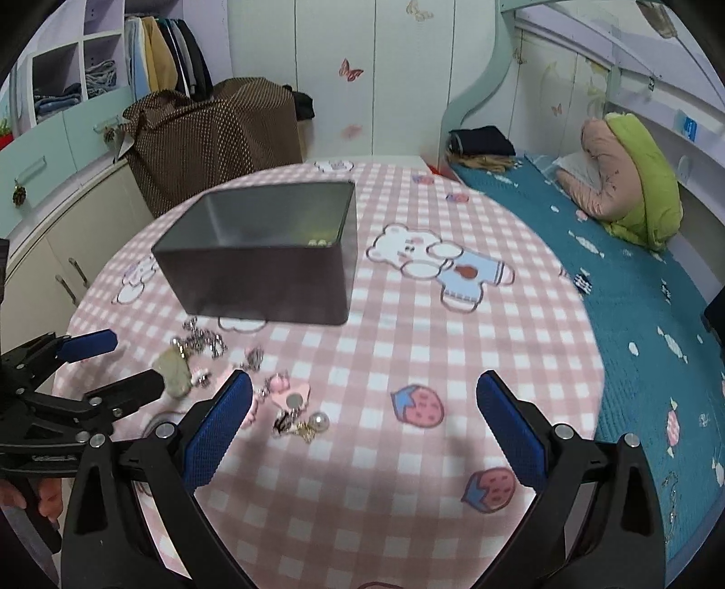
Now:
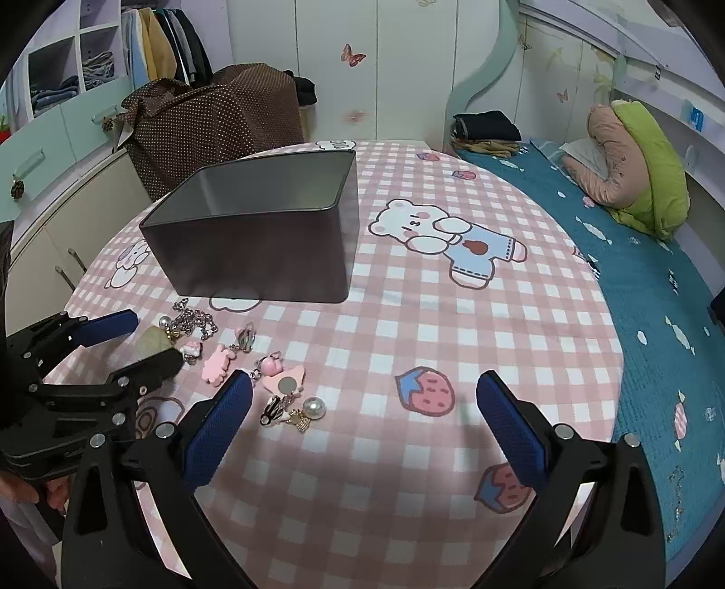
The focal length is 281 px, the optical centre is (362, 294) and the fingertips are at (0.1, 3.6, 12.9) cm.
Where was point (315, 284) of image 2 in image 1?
[317, 308]
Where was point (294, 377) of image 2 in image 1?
[300, 393]
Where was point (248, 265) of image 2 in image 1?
[255, 289]
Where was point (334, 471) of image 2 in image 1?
[336, 476]
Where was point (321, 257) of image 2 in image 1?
[323, 284]
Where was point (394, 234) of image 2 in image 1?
[390, 259]
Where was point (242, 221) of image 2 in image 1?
[249, 250]
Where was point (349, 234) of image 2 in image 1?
[348, 260]
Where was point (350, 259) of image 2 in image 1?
[349, 285]
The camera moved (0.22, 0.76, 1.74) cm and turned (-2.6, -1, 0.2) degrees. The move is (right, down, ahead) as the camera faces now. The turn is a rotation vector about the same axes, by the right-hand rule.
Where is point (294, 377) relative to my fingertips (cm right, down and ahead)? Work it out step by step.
In image 1: (300, 393)
Lens distortion: small
With the camera's turn undone = (300, 393) rotated by (2.6, 1, -0.2) degrees = (306, 379)
Parallax in x = 306 - 294 = 12 px
Pixels from centre = 306 - 362 = -56 px
Depth = (focal length · move right - pixels from centre · move ahead) / parallax = (281 · 0.22 - (-56) · 1.74) / 12 = (61.82 - (-97.44)) / 12 = 159.26 / 12 = 13.3 cm
Right of the camera ≈ -3.4 cm
Down from the camera ≈ 4.1 cm
Offset = (right, down, depth) - fingertips = (-3.4, 4.1, 13.3) - (0.1, 3.6, 12.9) = (-3.5, 0.5, 0.4) cm
Would closing now pinch that exact spot? maybe
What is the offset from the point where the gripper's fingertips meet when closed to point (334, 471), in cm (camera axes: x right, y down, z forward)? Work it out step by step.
In image 1: (336, 476)
Lens distortion: too large to triangulate
Depth by eye ≈ 10.9 cm
Right of the camera ≈ -1.3 cm
Down from the camera ≈ 8.1 cm
Offset = (right, down, depth) - fingertips = (-1.3, 8.1, 10.9) - (0.1, 3.6, 12.9) = (-1.4, 4.5, -2.0) cm
Would closing now pinch that exact spot? no
